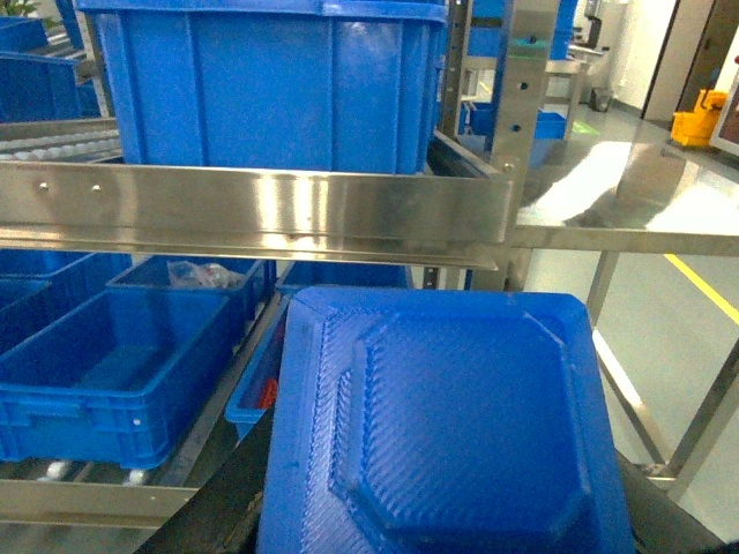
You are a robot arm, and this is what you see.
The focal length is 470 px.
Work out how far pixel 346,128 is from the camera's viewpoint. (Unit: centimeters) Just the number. 46.5
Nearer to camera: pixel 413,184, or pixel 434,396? pixel 434,396
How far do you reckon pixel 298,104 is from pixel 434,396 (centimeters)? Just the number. 44.8
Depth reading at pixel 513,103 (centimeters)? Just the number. 56.2
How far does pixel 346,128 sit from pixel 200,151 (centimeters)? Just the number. 15.1
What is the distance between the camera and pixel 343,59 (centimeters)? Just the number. 43.8
